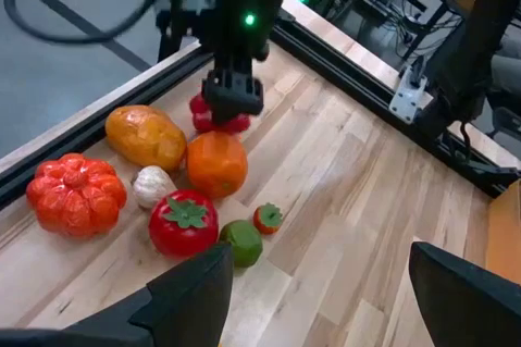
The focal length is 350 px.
the tomato at <184, 223> left/right from fingers:
left 0.112 m
the orange pumpkin at <218, 161> left/right from fingers:
left 0.092 m
approach-axis distance from the jaw tips to the tomato at <184, 223>:
0.203 m
distance camera to the orange pumpkin at <218, 161>:
0.378 m
